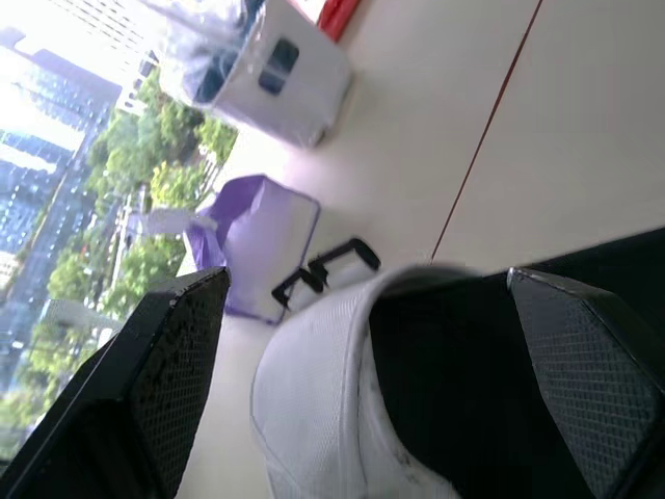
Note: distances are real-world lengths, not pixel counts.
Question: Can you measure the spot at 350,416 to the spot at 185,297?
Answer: approximately 0.062 meters

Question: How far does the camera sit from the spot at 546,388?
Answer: approximately 0.081 meters

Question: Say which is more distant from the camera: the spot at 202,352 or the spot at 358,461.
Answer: the spot at 358,461

